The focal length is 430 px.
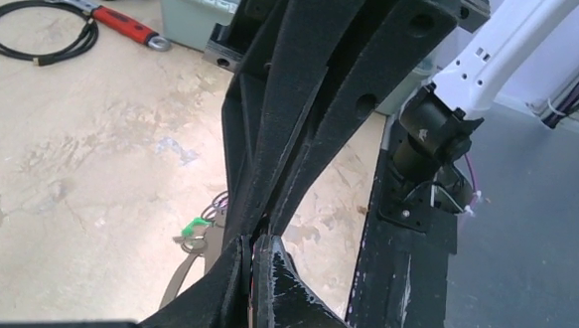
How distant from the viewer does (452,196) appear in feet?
2.00

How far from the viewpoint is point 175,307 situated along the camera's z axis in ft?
0.28

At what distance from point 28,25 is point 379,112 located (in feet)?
1.86

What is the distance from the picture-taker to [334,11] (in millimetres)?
133

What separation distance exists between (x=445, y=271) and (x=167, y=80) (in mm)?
472

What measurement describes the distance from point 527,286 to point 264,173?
0.53 meters

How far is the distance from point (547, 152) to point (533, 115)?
93 millimetres

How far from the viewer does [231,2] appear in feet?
1.98

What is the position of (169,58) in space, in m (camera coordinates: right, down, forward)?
(-0.190, -0.167, 0.671)

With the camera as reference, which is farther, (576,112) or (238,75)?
(576,112)

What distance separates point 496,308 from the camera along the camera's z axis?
520mm

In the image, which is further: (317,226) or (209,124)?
(209,124)

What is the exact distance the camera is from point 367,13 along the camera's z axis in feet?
0.46

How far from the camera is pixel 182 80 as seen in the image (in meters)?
0.65

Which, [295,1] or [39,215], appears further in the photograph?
[39,215]

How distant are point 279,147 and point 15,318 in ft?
1.24

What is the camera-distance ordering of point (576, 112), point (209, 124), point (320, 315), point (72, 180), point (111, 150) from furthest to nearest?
point (576, 112)
point (209, 124)
point (111, 150)
point (72, 180)
point (320, 315)

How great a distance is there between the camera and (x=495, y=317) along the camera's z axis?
1.676 feet

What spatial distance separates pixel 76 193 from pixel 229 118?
36.4 centimetres

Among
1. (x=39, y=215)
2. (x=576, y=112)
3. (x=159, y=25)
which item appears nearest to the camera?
(x=39, y=215)

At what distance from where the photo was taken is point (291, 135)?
155 mm

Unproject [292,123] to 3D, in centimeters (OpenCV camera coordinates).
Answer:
(0.1, -1.4, 15.3)

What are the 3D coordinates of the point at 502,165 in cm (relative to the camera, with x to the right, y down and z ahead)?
(34.2, 0.3, 69.1)
